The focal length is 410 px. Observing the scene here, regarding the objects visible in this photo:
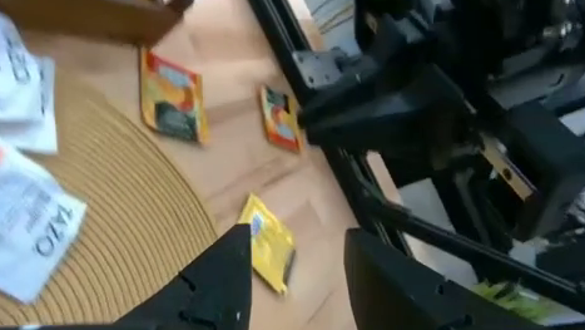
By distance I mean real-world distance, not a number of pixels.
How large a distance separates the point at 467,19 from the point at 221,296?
0.205m

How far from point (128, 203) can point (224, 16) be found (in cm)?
28.0

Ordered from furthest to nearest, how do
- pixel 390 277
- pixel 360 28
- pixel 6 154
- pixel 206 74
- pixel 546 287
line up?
pixel 546 287, pixel 206 74, pixel 360 28, pixel 6 154, pixel 390 277

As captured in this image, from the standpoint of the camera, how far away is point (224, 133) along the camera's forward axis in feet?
1.275

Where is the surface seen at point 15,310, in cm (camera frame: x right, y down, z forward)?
(-14.1, 7.4, 19.5)

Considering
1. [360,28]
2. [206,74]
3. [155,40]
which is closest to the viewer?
[360,28]

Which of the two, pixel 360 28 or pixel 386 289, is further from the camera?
pixel 360 28

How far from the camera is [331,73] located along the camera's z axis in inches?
23.21

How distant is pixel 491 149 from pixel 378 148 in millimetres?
56

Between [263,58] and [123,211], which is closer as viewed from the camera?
[123,211]

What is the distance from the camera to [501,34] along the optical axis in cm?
19.6

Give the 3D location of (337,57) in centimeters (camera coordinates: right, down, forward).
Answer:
(6.8, -16.5, 63.0)

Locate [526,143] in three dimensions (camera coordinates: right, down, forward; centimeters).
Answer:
(9.8, -0.9, 17.7)

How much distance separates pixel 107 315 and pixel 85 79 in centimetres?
16.5

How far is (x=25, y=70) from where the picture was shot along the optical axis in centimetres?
23.2

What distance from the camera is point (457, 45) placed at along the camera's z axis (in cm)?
22.4

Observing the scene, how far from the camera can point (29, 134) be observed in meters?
0.228

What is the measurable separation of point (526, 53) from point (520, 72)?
1.2cm

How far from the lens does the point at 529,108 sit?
188 mm

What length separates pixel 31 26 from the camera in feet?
0.859

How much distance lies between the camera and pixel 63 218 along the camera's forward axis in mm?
228

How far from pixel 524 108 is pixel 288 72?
36.6 centimetres

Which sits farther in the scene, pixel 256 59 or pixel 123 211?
pixel 256 59
